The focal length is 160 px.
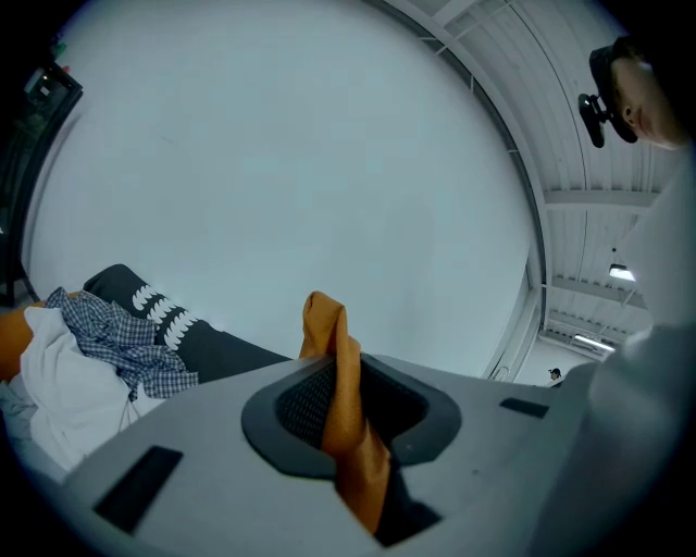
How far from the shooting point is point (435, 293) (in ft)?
2.245

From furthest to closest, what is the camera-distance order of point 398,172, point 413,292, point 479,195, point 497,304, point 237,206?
point 497,304 > point 479,195 > point 413,292 > point 398,172 > point 237,206

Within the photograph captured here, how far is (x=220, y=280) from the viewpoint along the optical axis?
1.217 feet

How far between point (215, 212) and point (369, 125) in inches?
22.66

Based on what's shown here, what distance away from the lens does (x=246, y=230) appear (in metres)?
0.384

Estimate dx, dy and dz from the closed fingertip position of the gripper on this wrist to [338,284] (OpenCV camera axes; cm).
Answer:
(-3.9, -2.5, 39.3)

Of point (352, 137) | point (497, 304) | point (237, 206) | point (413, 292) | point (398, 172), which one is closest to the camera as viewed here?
point (237, 206)

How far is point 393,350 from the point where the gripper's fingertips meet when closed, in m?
0.606

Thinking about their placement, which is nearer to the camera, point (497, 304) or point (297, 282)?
point (297, 282)

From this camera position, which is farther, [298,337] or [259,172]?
[298,337]

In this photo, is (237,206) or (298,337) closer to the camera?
(237,206)

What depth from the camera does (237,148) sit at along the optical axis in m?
0.335

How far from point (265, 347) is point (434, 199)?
2.736 feet

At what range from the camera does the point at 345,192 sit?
472mm

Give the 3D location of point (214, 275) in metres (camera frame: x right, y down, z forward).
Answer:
(-0.355, 0.002, 0.364)

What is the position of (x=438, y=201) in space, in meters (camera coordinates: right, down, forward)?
(0.393, -0.321, 0.630)

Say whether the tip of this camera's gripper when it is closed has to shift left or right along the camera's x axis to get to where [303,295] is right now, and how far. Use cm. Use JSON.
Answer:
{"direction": "left", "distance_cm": 13.8}

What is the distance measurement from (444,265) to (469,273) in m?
0.248

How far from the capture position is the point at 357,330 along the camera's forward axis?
0.549 meters

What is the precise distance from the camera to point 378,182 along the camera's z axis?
0.511 metres

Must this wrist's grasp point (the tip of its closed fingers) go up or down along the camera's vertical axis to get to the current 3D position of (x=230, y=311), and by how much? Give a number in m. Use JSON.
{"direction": "down", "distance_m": 0.047}

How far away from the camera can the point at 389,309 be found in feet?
1.946

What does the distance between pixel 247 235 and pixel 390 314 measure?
540 millimetres

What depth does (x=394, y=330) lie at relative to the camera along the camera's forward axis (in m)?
0.616

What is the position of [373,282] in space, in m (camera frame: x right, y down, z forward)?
(0.084, 0.024, 0.551)

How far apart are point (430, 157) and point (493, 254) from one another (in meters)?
0.781

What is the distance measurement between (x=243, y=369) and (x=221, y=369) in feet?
0.181
